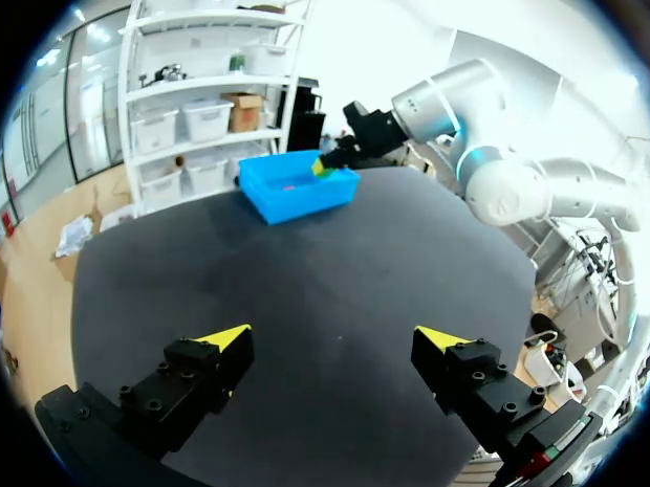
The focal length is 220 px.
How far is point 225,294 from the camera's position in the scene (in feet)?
0.932

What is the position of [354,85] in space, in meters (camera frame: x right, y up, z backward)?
(0.317, 1.775, -1.999)

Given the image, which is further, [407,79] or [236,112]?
[407,79]

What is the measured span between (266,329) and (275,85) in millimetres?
1927

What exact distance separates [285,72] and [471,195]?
152.2 cm

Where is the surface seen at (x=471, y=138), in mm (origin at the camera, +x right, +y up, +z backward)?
(201, 148, -233)

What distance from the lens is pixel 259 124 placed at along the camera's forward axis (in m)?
1.409

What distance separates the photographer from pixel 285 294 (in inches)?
12.08

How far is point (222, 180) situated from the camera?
4.705ft

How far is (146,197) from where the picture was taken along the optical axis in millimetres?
1111

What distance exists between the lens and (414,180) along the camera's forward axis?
2.512 feet

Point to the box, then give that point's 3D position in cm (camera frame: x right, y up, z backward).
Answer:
[276,199], at (-8.6, 7.8, -38.0)

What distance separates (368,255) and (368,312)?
0.410ft

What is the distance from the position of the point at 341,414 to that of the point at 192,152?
1.749m

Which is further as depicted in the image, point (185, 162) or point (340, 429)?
point (185, 162)

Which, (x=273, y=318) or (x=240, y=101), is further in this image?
(x=240, y=101)

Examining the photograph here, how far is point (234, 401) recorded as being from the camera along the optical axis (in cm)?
18.4

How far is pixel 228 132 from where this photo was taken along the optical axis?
1261 mm
